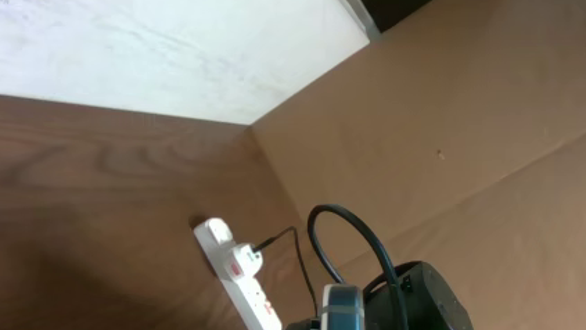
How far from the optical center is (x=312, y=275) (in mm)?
979

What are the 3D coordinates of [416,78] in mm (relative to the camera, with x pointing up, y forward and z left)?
(189, 970, -270)

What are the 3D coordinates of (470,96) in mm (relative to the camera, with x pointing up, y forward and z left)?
(145, 926, -375)

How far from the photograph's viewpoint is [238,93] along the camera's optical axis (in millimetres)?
912

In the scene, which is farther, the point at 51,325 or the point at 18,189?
the point at 18,189

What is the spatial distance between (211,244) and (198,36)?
0.978ft

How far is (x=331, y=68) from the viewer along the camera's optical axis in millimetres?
1052

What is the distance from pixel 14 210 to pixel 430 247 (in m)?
0.783

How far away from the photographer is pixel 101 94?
0.652 m

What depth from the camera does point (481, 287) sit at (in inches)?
36.71

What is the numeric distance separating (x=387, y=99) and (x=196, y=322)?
0.637 meters

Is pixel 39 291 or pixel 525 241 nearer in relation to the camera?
pixel 39 291

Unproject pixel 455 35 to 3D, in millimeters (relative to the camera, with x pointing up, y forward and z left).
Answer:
(273, 932, -343)

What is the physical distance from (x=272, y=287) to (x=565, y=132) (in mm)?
653

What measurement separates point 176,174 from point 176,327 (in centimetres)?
27.1

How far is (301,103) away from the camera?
1091 mm

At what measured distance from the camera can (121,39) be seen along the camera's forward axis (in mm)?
556

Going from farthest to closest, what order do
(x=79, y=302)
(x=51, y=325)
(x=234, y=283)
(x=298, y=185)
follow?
(x=298, y=185) → (x=234, y=283) → (x=79, y=302) → (x=51, y=325)

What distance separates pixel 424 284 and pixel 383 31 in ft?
2.771

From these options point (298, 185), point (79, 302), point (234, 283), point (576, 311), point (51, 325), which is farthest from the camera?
point (298, 185)

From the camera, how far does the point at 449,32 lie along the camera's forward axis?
936mm

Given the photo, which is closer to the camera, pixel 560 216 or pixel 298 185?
pixel 560 216

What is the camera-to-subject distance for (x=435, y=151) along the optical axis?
0.962 metres
